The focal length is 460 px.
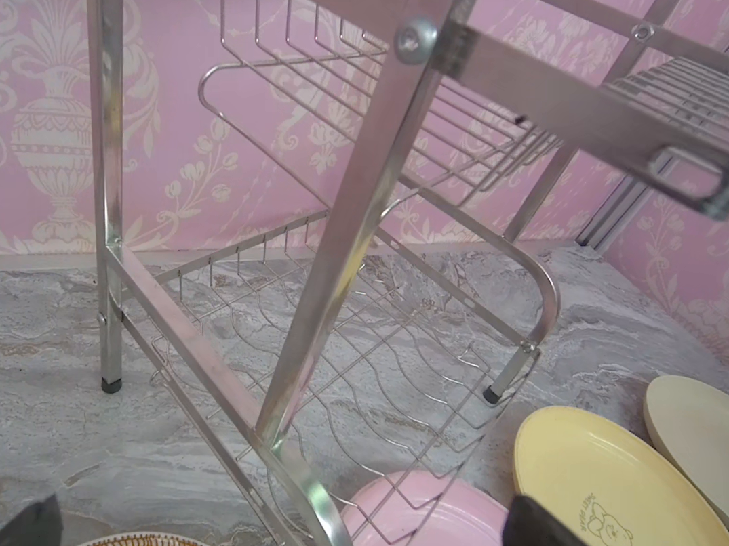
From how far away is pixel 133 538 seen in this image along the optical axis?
0.258 meters

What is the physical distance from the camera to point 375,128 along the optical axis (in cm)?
12.8

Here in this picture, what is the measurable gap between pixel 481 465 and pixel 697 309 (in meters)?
0.566

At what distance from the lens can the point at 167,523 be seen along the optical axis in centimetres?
30.6

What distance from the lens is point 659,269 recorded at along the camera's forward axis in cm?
87.2

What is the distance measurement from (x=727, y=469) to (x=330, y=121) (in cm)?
56.2

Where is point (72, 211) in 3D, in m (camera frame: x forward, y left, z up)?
(0.430, 0.306, 0.061)

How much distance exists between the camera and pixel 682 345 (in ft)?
2.466

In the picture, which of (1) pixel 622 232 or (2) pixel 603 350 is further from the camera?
(1) pixel 622 232

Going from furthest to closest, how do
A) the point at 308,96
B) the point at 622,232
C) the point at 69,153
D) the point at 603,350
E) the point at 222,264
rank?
the point at 622,232 → the point at 603,350 → the point at 222,264 → the point at 308,96 → the point at 69,153

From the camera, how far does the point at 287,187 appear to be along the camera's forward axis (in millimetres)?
543

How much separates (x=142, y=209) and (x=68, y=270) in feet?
0.322

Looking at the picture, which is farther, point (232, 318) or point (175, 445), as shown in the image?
point (232, 318)

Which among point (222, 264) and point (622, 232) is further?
point (622, 232)

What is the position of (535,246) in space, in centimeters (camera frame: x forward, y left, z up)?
(81.8, -27.1, 4.2)

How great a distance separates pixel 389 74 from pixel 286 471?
6.56 inches

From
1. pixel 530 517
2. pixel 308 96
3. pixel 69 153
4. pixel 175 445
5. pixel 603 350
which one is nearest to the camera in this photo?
pixel 530 517

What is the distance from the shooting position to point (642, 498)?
0.498 metres

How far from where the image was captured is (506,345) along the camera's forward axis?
604 millimetres

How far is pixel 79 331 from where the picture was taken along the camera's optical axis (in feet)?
1.246

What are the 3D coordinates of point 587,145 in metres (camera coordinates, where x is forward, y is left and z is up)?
(0.115, -0.049, 0.027)

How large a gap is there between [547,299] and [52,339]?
44.8cm

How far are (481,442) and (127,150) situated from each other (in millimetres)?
441
